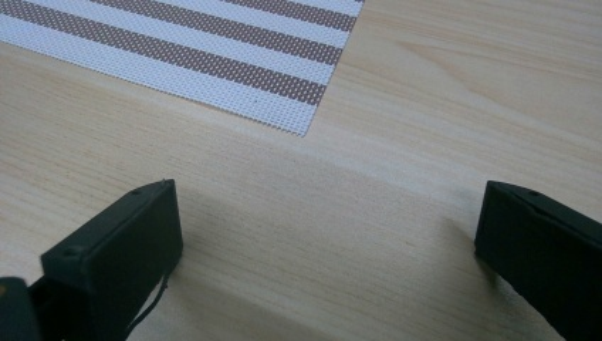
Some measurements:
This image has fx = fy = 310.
### What's the depth of the point at (335, 196) in this frame? Answer in inches.
4.1

### How far is the point at (26, 77) from where the picture was taken? Answer in inches.
5.0

### Which lies at a shorter distance from the camera: the point at (226, 166) or the point at (358, 74)?
point at (226, 166)

### Quick sanity check: the point at (550, 120) more than 3 inches out from the camera? True or false?
true

### How far is it from the point at (550, 120) over to the point at (331, 185)? Answer in inches.
3.6

### What's the distance to the point at (239, 306) from the camera position? Answer in inches.
3.5

### Please tell me the depth of the point at (331, 185) as seen from the camera. Answer in inches.
4.2

